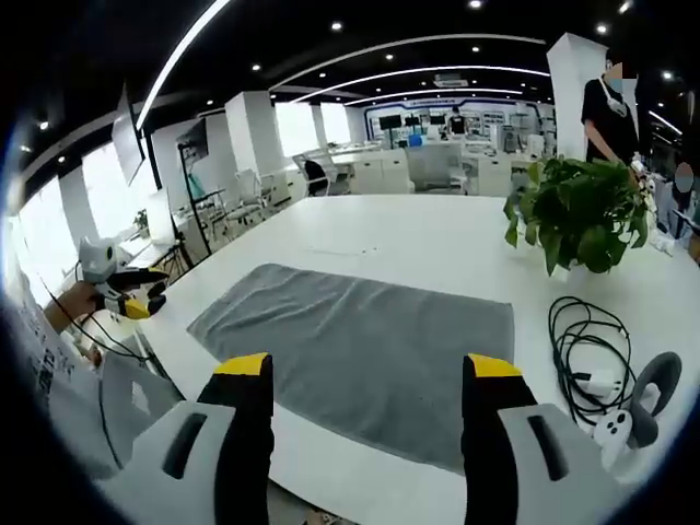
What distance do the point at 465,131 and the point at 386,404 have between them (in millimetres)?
5881

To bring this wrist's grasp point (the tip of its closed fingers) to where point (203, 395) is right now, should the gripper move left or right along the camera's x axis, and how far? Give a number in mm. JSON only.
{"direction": "left", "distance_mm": 64}

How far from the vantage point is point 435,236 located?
69.1 centimetres

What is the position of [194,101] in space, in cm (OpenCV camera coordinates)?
(-332.4, -305.6, 287.2)

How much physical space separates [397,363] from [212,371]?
359mm

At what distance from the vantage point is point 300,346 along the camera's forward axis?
1.300 ft

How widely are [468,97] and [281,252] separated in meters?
7.067

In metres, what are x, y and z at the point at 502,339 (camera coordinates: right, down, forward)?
(0.244, 0.146, 0.332)

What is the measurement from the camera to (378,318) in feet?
1.432

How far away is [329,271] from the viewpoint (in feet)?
2.004

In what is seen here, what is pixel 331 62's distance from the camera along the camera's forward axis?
3178mm

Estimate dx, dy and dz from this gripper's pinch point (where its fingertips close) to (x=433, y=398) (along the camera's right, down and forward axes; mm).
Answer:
(90, 148, 145)

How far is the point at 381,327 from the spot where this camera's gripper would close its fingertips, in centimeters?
29.9

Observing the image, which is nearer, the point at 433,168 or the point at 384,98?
the point at 433,168

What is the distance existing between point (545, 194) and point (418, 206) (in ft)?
2.056

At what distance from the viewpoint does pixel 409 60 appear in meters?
3.585

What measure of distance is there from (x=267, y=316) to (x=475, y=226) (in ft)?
2.224

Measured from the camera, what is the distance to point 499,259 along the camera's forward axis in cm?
53.3

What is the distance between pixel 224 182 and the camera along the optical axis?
4285 millimetres

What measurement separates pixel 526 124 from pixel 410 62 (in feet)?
11.814

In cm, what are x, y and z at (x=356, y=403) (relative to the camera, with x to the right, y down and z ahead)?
(-0.9, 21.5, 28.8)

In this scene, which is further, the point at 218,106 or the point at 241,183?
the point at 218,106

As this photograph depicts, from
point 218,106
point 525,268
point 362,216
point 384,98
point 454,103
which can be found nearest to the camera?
point 525,268

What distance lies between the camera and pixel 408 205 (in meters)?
0.982

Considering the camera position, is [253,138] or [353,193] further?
[253,138]

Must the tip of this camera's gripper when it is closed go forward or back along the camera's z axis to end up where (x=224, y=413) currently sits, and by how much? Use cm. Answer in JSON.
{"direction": "back", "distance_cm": 8.2}

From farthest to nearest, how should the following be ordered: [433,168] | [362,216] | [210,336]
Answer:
[433,168] > [362,216] > [210,336]
